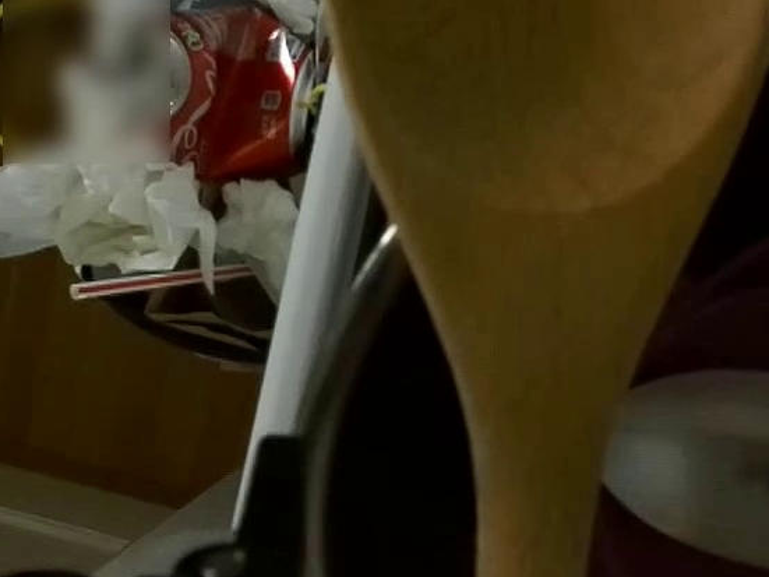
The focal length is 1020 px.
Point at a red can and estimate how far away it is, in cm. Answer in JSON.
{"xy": [242, 62], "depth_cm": 57.6}
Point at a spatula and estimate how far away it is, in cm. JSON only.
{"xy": [546, 155], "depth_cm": 14.0}
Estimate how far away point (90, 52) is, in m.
0.55
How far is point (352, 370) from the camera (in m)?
0.18
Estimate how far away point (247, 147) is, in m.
0.58
